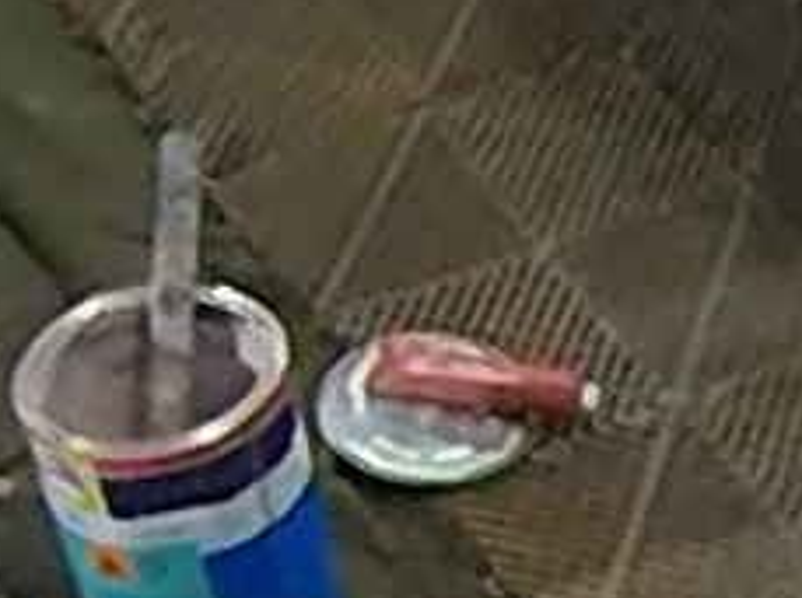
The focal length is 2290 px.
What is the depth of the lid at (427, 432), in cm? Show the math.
Endpoints: (315, 425), (526, 427)
Physical size: about 15.3 cm
Apparent size = sqrt((526 - 315)^2 + (427 - 425)^2) = 211 px
Depth = focal length * physical size / apparent size = 2290 * 15.3 / 211 = 166.1 cm
